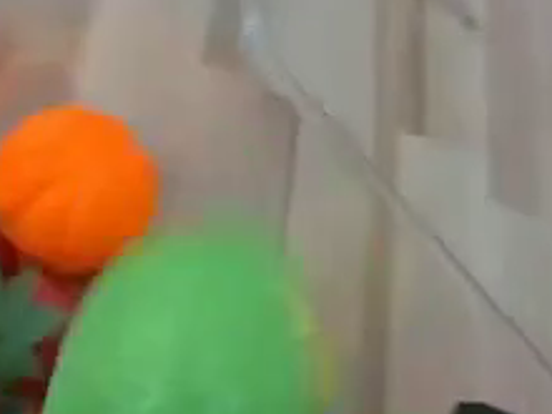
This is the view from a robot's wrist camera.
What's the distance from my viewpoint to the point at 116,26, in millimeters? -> 314
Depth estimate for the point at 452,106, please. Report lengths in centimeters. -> 37.3
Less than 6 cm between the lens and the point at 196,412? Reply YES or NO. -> NO
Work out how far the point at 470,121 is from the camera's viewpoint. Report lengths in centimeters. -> 37.4
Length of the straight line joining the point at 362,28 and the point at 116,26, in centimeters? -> 11.3
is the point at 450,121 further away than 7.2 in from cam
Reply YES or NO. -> YES
